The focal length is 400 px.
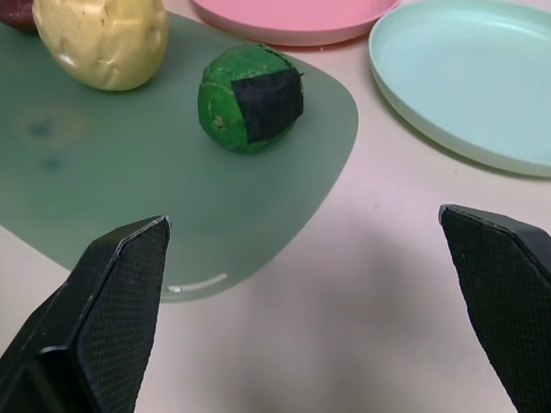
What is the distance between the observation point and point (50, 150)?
218 millimetres

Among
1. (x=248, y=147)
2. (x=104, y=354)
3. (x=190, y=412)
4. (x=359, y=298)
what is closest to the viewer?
(x=104, y=354)

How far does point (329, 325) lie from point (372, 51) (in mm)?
197

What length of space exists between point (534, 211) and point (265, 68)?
0.162 metres

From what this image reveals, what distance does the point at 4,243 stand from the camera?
0.181 metres

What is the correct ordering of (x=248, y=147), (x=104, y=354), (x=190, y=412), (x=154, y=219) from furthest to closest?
(x=248, y=147), (x=190, y=412), (x=154, y=219), (x=104, y=354)

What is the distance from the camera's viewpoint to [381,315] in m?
0.167

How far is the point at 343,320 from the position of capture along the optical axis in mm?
166

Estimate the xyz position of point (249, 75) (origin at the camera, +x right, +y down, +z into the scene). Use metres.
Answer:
(-0.013, -0.065, 0.194)

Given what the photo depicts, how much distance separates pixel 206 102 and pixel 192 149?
0.109 feet

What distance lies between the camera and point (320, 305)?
0.560ft

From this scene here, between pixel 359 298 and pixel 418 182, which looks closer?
pixel 359 298

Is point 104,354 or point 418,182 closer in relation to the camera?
point 104,354

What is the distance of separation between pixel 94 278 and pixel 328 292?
0.409 ft

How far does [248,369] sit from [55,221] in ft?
0.387

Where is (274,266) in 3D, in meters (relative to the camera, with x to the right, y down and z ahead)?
(-0.001, 0.028, 0.181)

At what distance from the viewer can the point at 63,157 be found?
0.216 m

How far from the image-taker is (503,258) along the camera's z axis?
77 millimetres

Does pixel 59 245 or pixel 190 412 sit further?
pixel 59 245

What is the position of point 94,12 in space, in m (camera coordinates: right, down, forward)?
(-0.096, -0.103, 0.203)

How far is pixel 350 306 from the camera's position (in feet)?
0.559

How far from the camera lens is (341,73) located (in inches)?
11.13

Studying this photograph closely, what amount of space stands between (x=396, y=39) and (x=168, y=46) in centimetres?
17.4
